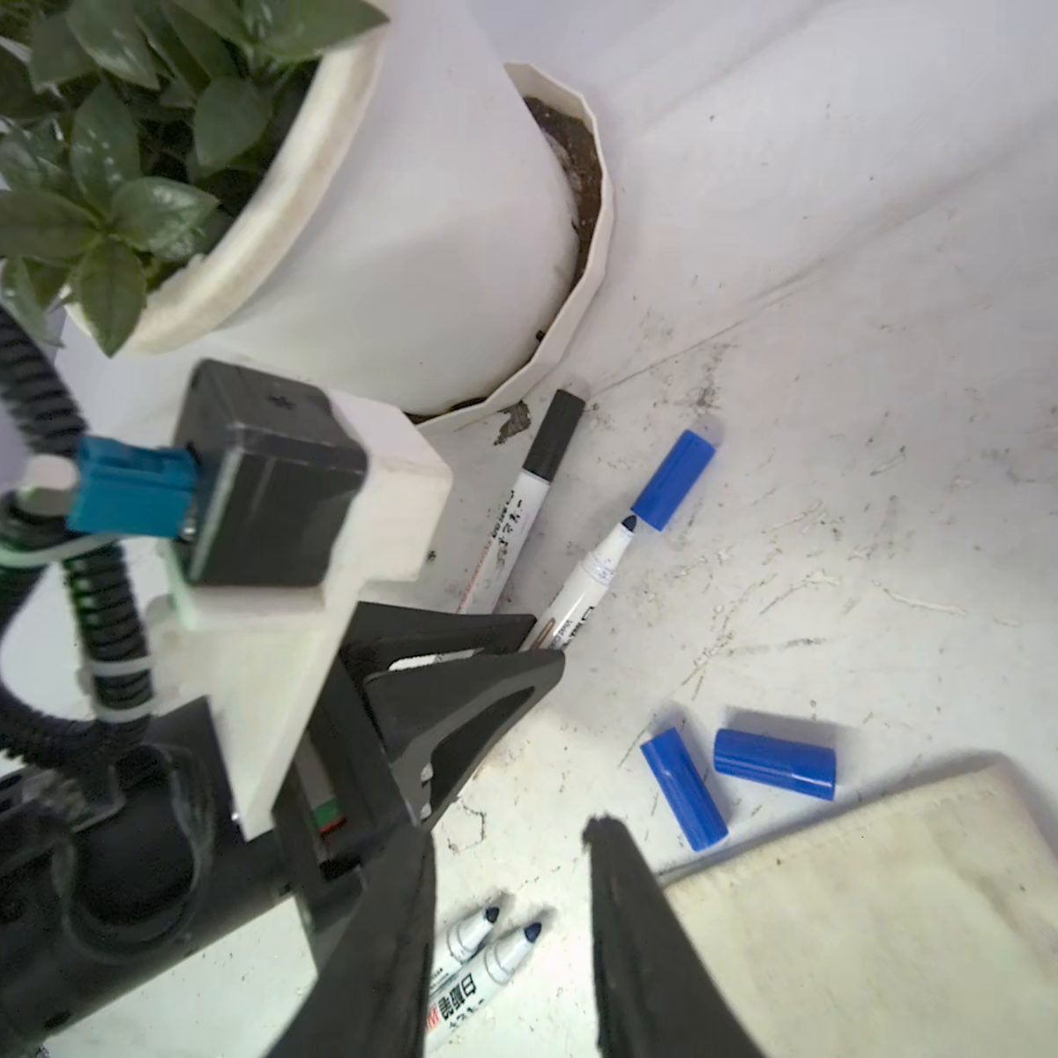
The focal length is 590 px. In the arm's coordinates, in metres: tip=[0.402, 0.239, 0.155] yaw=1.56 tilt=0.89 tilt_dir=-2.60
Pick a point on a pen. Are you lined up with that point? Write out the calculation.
Pen: pixel (563, 413)
Spot straight below the gripper: (708, 758)
Error right in the picture: about -0.041 m
Error up in the picture: about 0.122 m
Picture right, in the arm's axes = (cos(yaw), sin(yaw)) = (cos(1.56), sin(1.56)) = (0.011, 1.000)
Picture up, in the arm's axes = (-sin(yaw), cos(yaw)) = (-1.000, 0.011)
Move = error right * picture right + error up * picture up = -0.041 * (0.011, 1.000) + 0.122 * (-1.000, 0.011) = (-0.122, -0.040) m
Goal = tip + move = (0.402, 0.239) + (-0.122, -0.040) = (0.280, 0.199) m
Length of the move = sqrt((-0.122)^2 + (-0.040)^2) = 0.128 m
Lined up (within 0.02 m)? 0.128 >= 0.02, so no
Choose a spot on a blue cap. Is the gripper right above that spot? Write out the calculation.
Blue cap: pixel (793, 765)
Spot straight below the gripper: (708, 758)
Error right in the picture: about 0.028 m
Error up in the picture: about 0.000 m
Picture right, in the arm's axes = (cos(yaw), sin(yaw)) = (cos(1.56), sin(1.56)) = (0.011, 1.000)
Picture up, in the arm's axes = (-sin(yaw), cos(yaw)) = (-1.000, 0.011)
Move = error right * picture right + error up * picture up = 0.028 * (0.011, 1.000) + 0.000 * (-1.000, 0.011) = (0.000, 0.028) m
Goal = tip + move = (0.402, 0.239) + (0.000, 0.028) = (0.402, 0.267) m
Length of the move = sqrt(0.000^2 + 0.028^2) = 0.028 m
Lined up (within 0.02 m)? 0.028 >= 0.02, so no
